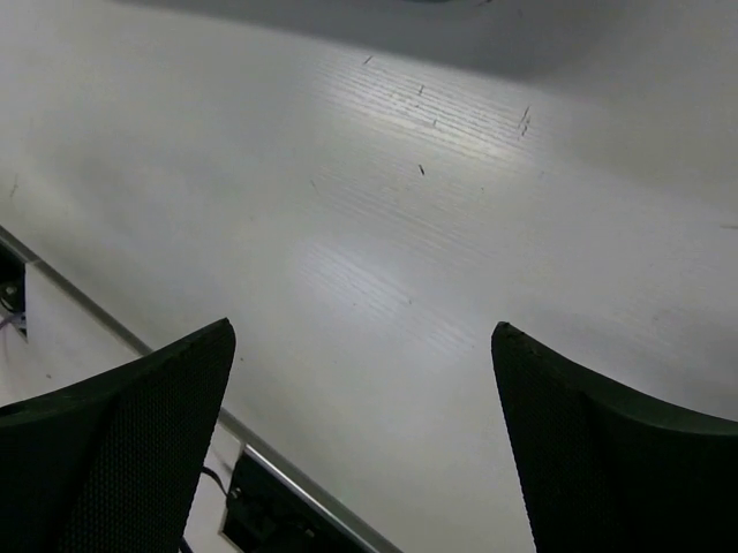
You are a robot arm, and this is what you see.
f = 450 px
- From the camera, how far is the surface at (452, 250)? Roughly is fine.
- It's about 30 cm away.
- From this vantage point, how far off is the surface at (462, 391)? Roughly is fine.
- Approximately 31 cm.
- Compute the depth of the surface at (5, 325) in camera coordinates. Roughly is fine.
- Looks like 66 cm.
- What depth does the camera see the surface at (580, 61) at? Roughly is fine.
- Depth: 25 cm.
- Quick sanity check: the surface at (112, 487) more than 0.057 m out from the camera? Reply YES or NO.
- YES.
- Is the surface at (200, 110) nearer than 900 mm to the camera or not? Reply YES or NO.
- YES.
